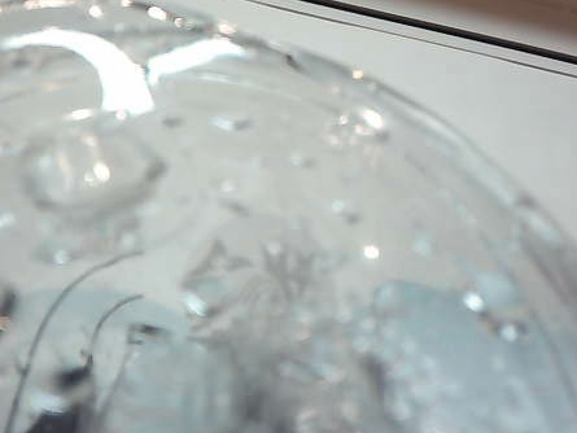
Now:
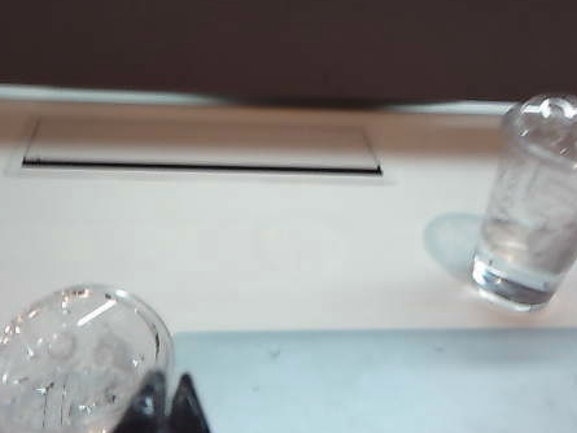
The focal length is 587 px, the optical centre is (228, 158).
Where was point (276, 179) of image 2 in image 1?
[531, 66]
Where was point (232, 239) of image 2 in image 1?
[466, 136]
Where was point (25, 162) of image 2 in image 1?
out of view
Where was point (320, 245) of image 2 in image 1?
out of view
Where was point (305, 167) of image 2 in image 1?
out of view
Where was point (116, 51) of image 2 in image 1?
out of view
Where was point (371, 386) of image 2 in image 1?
out of view
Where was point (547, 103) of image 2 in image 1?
out of view
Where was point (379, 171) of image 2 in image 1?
out of view
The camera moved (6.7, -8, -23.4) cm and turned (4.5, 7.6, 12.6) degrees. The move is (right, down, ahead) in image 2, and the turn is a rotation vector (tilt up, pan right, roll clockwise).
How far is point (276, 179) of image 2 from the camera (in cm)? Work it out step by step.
Same point in image 1: (531, 66)
Lens distortion: small
With the camera's turn undone = (531, 66) rotated by (-4.5, -7.6, -12.6) degrees = (416, 65)
Parallax in x = 416 − 276 = 140 px
Pixels from centre = 416 − 228 = 188 px
Depth = (focal length × move right − pixels from centre × move ahead) ÷ parallax = (587 × 6.7 − 188 × (-23.4)) ÷ 140 = (3932.9 − (-4399.2)) ÷ 140 = 8332.1 ÷ 140 = 59.5 cm
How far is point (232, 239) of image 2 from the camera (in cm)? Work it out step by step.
Same point in image 1: (466, 136)
Lens distortion: small
With the camera's turn undone = (466, 136) rotated by (-4.5, -7.6, -12.6) degrees = (375, 141)
Parallax in x = 375 − 232 = 143 px
Pixels from centre = 375 − 228 = 147 px
Depth = (focal length × move right − pixels from centre × move ahead) ÷ parallax = (587 × 6.7 − 147 × (-23.4)) ÷ 143 = (3932.9 − (-3439.8)) ÷ 143 = 7372.7 ÷ 143 = 51.6 cm
